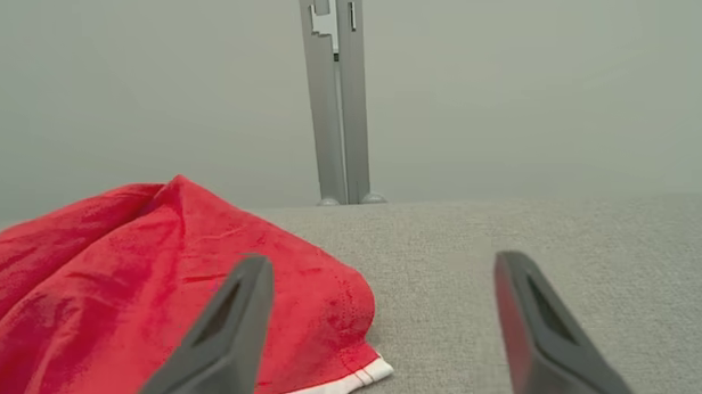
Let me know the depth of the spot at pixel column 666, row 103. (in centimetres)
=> 75.0
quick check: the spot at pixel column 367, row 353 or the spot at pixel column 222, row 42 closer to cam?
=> spot at pixel column 367, row 353
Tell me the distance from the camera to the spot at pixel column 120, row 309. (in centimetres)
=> 27.6
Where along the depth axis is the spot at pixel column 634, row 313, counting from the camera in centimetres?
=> 32.5
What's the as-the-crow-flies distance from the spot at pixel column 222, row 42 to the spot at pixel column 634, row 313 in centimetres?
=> 59.1
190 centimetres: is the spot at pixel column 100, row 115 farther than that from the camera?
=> no
